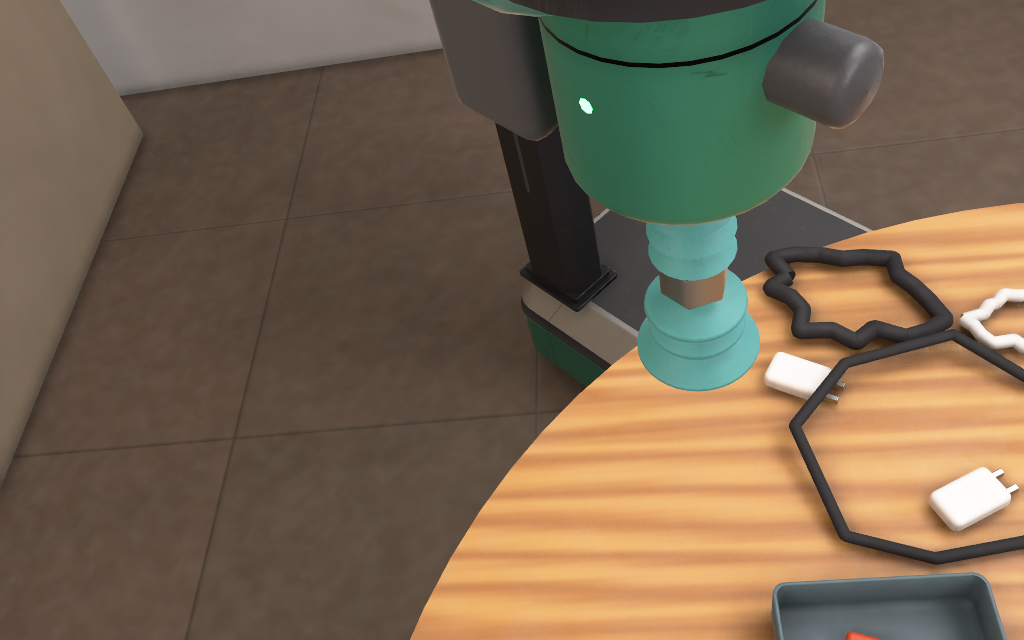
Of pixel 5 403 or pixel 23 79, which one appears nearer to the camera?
pixel 5 403

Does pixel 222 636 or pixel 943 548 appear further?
pixel 222 636

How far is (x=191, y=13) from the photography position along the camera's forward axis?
8.111 feet

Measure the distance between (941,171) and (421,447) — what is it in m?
1.19

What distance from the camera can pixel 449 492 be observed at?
168.1 centimetres

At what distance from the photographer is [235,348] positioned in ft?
6.54

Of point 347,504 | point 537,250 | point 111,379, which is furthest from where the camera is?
point 111,379

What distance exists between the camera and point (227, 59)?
258.2cm

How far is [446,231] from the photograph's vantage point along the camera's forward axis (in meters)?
2.10

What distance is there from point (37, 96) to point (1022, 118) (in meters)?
2.14

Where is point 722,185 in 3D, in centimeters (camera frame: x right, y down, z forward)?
(3.0, -1.9, 13.5)

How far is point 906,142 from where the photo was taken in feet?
6.58

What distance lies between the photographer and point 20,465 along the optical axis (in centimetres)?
190.4

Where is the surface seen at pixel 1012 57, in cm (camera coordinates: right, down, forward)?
(111.7, -58.6, 210.9)

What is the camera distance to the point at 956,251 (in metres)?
0.91

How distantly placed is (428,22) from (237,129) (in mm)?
575

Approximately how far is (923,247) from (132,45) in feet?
7.45

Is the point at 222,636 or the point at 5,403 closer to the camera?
the point at 222,636

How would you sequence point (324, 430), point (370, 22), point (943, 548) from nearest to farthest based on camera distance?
1. point (943, 548)
2. point (324, 430)
3. point (370, 22)

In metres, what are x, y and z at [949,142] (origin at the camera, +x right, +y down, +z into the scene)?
(0.918, -0.373, 1.984)

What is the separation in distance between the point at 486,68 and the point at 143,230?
2.33 m

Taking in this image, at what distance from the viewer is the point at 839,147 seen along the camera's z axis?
2.03 meters

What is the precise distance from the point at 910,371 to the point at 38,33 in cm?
205.4
